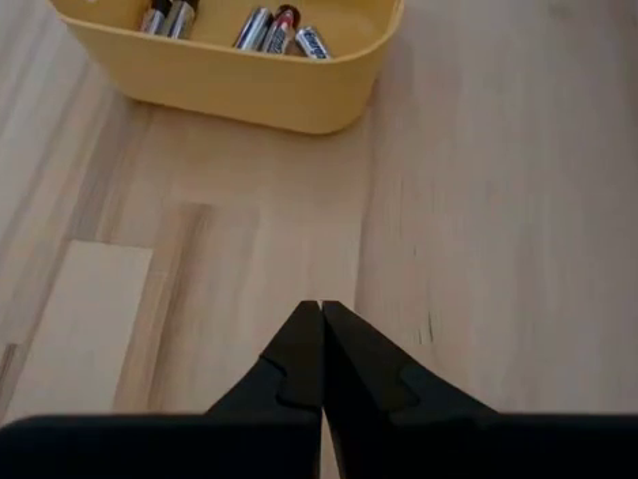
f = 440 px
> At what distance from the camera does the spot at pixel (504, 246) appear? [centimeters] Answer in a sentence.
From the viewpoint of this photo, the spot at pixel (504, 246) is 20.0cm away.
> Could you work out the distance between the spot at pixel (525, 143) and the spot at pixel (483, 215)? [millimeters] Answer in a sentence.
The distance from the spot at pixel (525, 143) to the spot at pixel (483, 215) is 47mm.
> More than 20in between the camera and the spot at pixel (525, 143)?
No.
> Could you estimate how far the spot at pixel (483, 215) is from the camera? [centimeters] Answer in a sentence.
The camera is separated from the spot at pixel (483, 215) by 20.6cm.
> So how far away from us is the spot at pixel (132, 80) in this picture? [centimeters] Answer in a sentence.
The z-distance from the camera to the spot at pixel (132, 80) is 20.6cm.
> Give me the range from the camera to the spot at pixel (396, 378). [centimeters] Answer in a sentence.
The distance from the camera to the spot at pixel (396, 378) is 6.8cm.
